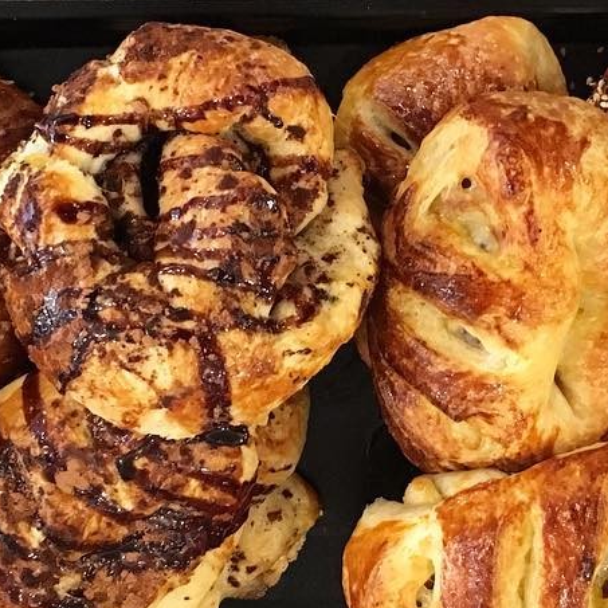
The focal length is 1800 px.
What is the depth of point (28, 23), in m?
0.635
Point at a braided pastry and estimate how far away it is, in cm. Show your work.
Location: (193, 244)
Edges: (173, 436), (199, 27)
Size in pixels = √((199 − 173)² + (436 − 27)²) = 410 px
Physical size ≈ 12.5 cm
Distance from the camera = focal length × physical size ÷ size in pixels = 1800 × 12.5 ÷ 410 = 54.9 cm
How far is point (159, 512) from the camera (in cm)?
56.3
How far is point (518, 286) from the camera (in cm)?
56.9
